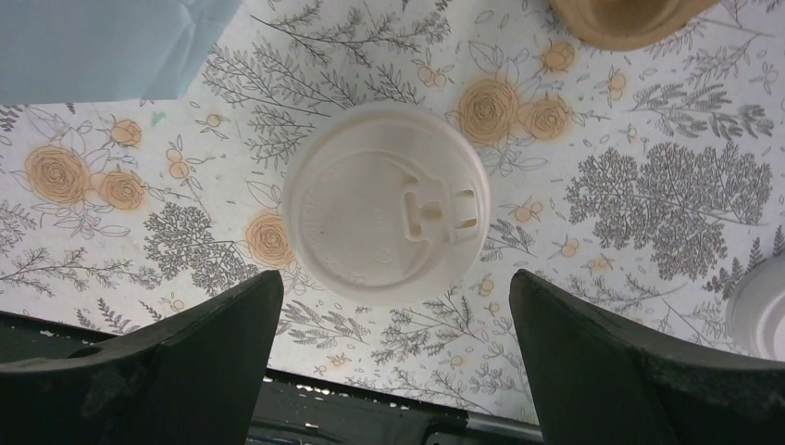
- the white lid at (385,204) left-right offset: 4 millimeters to the left.
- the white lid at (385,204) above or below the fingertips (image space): Above.
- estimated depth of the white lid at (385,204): 159 millimeters.
